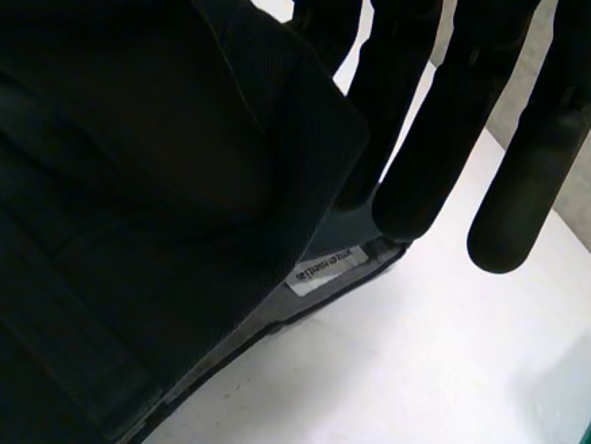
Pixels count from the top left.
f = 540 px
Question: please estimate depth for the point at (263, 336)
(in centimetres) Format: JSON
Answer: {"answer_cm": 23.7}

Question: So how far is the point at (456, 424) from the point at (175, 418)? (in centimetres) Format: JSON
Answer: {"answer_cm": 16.0}

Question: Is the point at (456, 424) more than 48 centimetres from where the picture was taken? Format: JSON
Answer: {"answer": false}

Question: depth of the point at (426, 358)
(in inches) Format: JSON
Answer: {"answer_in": 11.7}

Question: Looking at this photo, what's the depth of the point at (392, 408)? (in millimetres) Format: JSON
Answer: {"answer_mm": 256}

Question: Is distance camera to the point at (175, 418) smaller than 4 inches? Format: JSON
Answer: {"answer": false}

